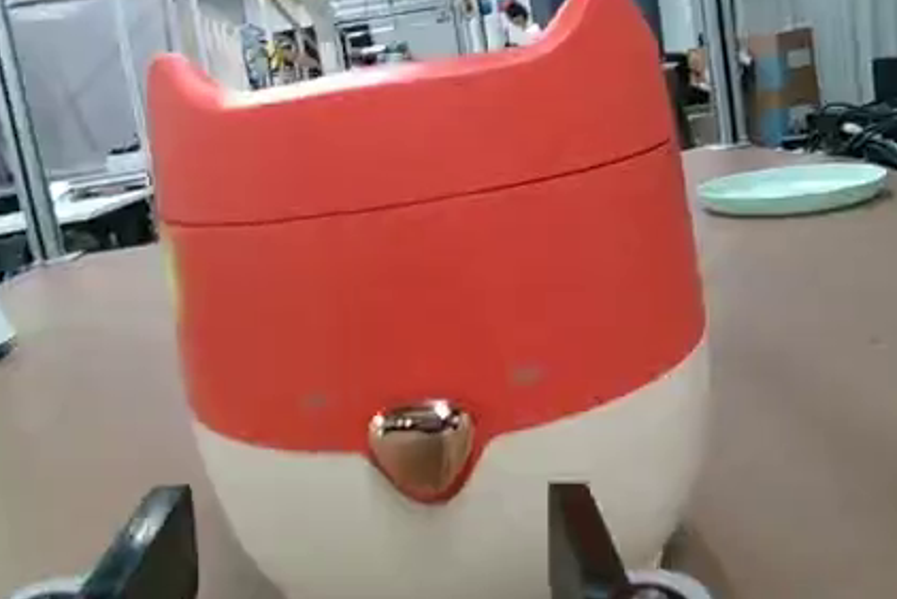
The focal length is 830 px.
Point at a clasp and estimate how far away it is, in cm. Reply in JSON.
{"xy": [420, 448], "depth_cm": 20.2}
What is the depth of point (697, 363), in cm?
24.7
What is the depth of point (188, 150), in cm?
22.0
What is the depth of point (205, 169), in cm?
21.5
